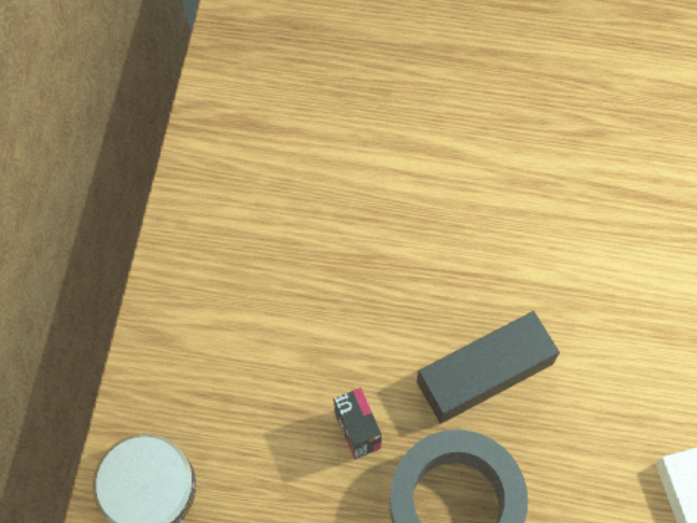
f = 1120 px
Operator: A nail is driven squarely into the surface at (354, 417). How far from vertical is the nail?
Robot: 0 degrees.
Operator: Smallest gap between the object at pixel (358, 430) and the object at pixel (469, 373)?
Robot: 2.1 inches.
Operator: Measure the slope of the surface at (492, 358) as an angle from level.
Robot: 0 degrees.
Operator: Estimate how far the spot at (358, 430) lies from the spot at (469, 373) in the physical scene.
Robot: 4.4 inches.
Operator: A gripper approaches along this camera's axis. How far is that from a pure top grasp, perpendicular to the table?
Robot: 21 degrees.
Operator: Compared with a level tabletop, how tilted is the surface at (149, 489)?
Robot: 0 degrees.
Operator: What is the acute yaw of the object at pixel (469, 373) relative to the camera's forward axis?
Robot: 65 degrees.
